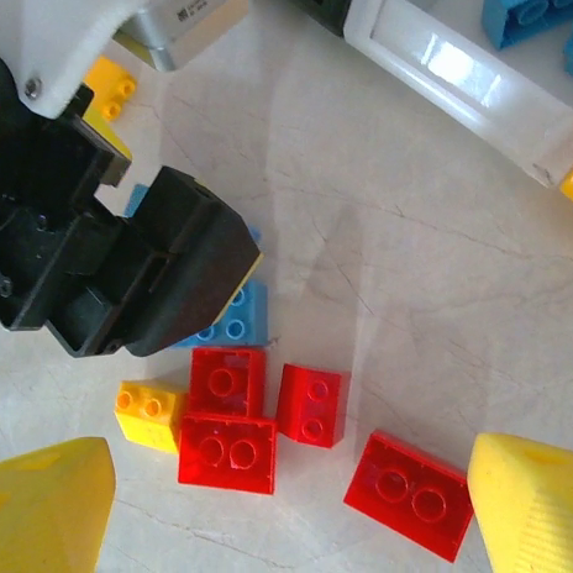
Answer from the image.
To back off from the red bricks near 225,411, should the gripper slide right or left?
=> right
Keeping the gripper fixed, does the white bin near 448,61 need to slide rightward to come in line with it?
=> no
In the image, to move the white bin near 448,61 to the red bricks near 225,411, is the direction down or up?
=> down
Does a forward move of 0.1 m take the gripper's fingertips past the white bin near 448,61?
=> no
